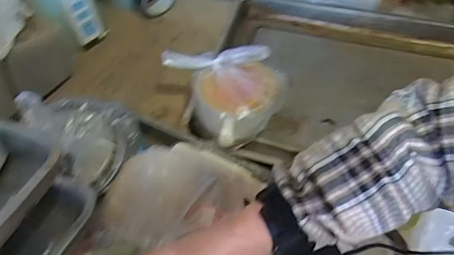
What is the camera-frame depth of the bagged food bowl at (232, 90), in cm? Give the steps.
Edge pixels: (160, 54), (270, 54)
Real span across the view ≈ 18.6 cm
Span in pixels = 270 − 160 = 110 px
Focal length ≈ 390 px
Distance from the camera = focal length × real span / span in pixels = 390 × 18.6 / 110 = 65.9 cm
